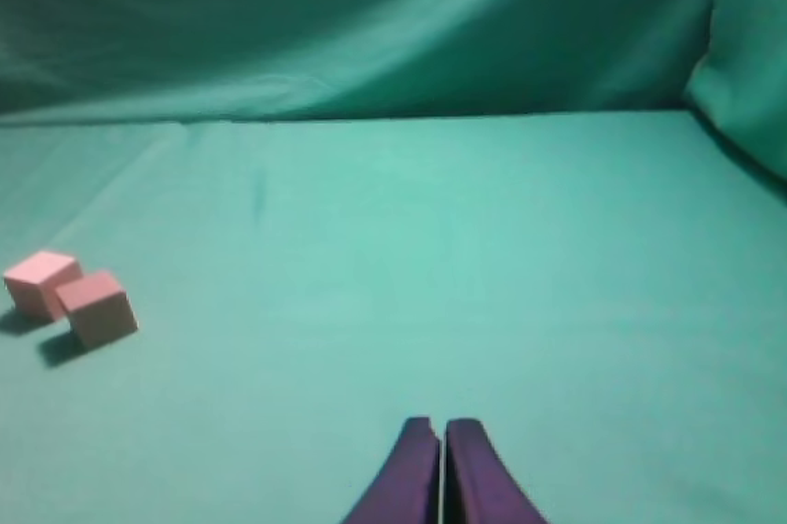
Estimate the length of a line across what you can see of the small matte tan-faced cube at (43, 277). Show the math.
Physical size ≈ 4.3 cm
Endpoints: (32, 255), (62, 315)
Size in the image = √((62 - 32)² + (315 - 255)²) = 67 px
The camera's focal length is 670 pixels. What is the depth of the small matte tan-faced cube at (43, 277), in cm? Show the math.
Distance = focal length × physical size / size in the image = 670 × 4.3 / 67 = 43.0 cm
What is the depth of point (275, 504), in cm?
28.2
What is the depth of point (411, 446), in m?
0.103
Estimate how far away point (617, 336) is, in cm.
36.0
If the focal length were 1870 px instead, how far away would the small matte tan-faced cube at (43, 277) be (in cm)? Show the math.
Distance = focal length × physical size / size in the image = 1870 × 4.3 / 67 = 120.0 cm
